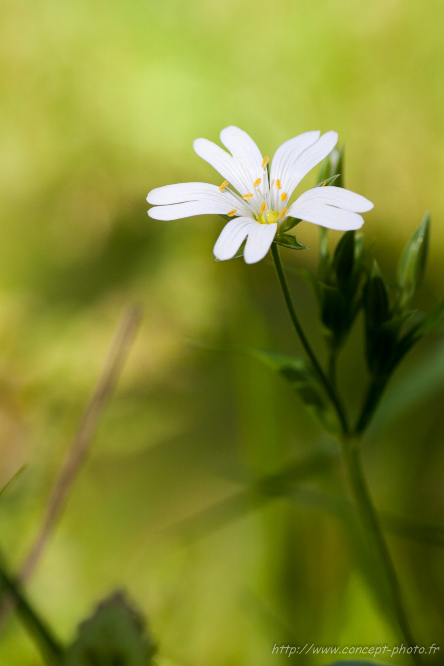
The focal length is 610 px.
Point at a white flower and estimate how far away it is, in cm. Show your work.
Pixel: (261, 192)
Edges: (147, 197), (370, 202)
Apparent span = √((370 − 147)² + (202 − 197)²) = 223 px
Physical span ≈ 2.3 cm
Depth = focal length × physical span ÷ apparent span = 610 × 2.3 ÷ 223 = 6.3 cm
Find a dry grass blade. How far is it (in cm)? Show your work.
Pixel: (85, 433)
Edges: (23, 580), (137, 307)
Apparent span = √((137 − 23)² + (580 − 307)²) = 296 px
Physical span ≈ 4.0 cm
Depth = focal length × physical span ÷ apparent span = 610 × 4.0 ÷ 296 = 8.2 cm
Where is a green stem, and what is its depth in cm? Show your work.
Pixel: (304, 339)
Edges: (271, 244), (346, 433)
Apparent span = √((346 − 271)² + (433 − 244)²) = 203 px
Physical span ≈ 2.0 cm
Depth = focal length × physical span ÷ apparent span = 610 × 2.0 ÷ 203 = 6.0 cm
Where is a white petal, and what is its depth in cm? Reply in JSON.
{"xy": [197, 195], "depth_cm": 6.1}
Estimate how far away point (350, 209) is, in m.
0.054
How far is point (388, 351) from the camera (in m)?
0.066
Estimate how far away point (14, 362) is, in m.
0.119
